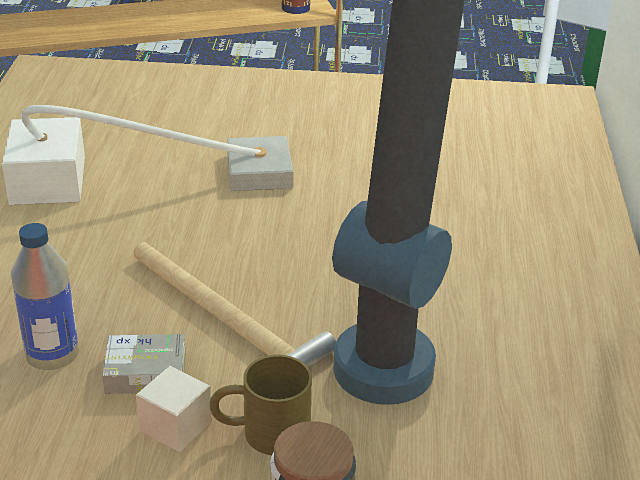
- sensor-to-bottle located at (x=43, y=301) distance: 1.22 m.
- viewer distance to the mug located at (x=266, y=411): 1.14 m.
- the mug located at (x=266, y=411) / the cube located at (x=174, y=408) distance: 0.10 m.
